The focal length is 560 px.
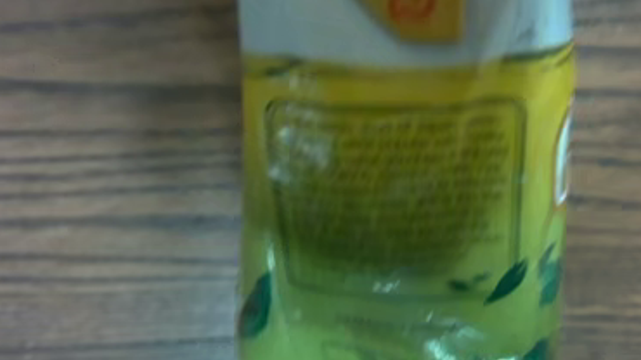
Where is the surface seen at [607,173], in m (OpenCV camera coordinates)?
(0.068, -0.002, 0.126)

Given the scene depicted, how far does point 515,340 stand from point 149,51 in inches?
3.61

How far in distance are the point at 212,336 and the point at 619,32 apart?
121 millimetres

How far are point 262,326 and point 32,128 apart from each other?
7.2 cm

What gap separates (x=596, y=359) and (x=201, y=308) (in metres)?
0.107

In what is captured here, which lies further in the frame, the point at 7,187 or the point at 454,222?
the point at 7,187

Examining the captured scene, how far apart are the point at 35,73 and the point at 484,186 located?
0.098 metres

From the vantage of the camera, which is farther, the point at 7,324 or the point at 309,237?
the point at 7,324

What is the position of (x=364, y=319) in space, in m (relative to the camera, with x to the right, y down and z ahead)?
(0.007, 0.021, 0.085)

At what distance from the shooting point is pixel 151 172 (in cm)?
13.2

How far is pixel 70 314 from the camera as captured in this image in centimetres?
14.5

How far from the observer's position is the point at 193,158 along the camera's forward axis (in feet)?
0.427

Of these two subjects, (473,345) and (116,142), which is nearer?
(473,345)

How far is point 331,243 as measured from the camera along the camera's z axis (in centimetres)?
8.1

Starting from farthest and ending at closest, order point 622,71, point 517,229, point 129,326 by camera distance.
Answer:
1. point 129,326
2. point 622,71
3. point 517,229

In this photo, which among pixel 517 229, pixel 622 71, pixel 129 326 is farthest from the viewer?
pixel 129 326

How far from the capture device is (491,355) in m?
0.082

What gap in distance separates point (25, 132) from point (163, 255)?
3.9 cm

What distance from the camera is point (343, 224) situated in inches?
3.13

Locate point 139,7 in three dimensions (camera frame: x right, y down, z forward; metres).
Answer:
(-0.035, -0.034, 0.120)

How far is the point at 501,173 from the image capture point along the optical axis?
2.82 inches

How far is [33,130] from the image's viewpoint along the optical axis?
13.0cm

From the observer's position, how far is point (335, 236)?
0.265 ft
